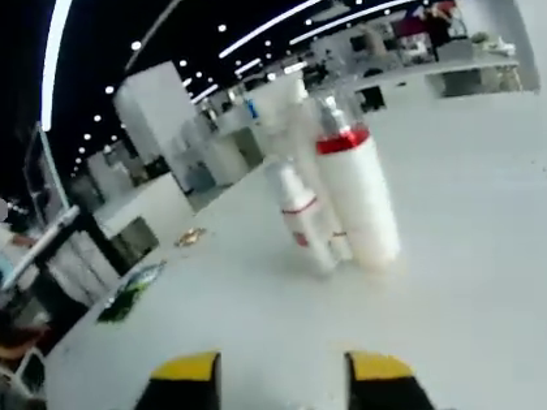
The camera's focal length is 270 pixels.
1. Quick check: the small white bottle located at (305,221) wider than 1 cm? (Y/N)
Y
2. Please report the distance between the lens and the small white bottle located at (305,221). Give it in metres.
0.227
